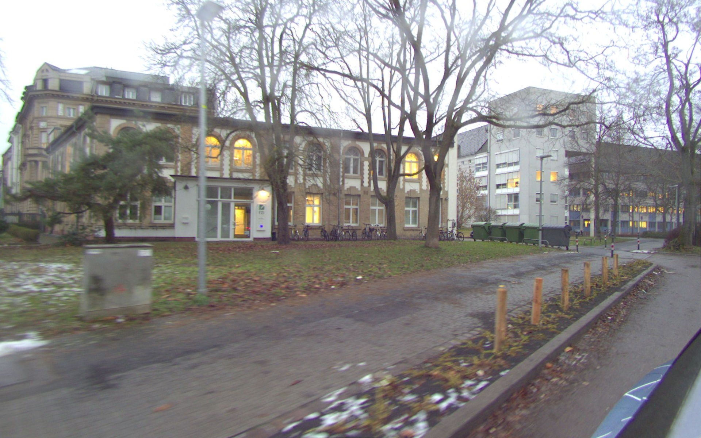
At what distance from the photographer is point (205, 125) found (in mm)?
6116

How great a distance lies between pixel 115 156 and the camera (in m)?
16.6

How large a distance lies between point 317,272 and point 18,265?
7.76 metres

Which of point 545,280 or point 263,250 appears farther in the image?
point 263,250

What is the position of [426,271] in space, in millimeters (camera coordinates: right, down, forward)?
(2127, 1439, 9519)

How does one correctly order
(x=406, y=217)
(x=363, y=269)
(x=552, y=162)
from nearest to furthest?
(x=363, y=269) → (x=406, y=217) → (x=552, y=162)

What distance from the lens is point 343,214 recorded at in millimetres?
26552

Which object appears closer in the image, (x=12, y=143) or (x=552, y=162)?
(x=552, y=162)

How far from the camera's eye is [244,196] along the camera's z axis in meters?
22.6

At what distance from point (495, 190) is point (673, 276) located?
1894 inches

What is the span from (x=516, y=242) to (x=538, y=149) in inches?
1380

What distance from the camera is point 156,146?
16234 millimetres

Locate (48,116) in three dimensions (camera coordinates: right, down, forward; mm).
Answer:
(-35694, -11406, 43517)

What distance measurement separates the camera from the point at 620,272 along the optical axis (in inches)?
354

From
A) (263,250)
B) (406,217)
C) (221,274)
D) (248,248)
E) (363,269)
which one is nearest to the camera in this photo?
(221,274)

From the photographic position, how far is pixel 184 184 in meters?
21.4

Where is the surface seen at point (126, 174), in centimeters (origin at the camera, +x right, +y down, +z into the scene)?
(-940, -167, 1557)

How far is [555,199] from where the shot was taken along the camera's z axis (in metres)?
53.2

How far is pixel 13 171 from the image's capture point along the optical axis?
210 feet

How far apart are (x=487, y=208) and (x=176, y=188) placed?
4353 cm

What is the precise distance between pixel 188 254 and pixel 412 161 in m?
19.8

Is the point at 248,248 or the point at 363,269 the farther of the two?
the point at 248,248

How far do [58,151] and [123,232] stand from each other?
57.3ft
